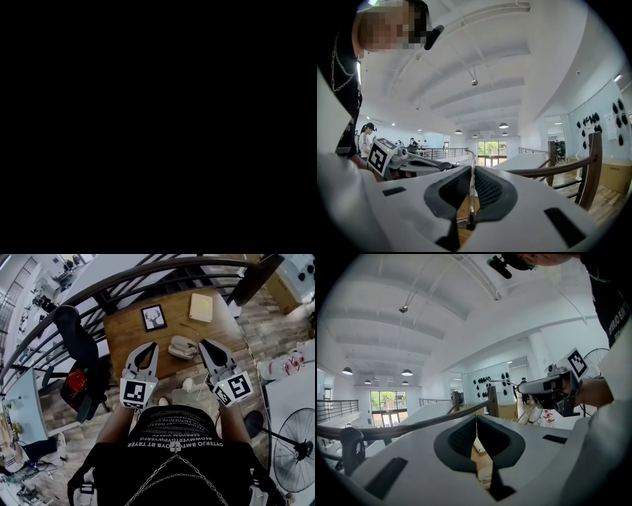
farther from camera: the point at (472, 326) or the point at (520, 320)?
It would be the point at (472, 326).
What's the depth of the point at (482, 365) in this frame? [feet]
Looks like 12.8 feet.
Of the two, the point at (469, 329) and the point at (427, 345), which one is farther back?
The point at (427, 345) sits farther back.
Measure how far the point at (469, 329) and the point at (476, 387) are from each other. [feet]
That's roughly 9.5 feet.
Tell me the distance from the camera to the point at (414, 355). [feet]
Depth: 11.4 feet.
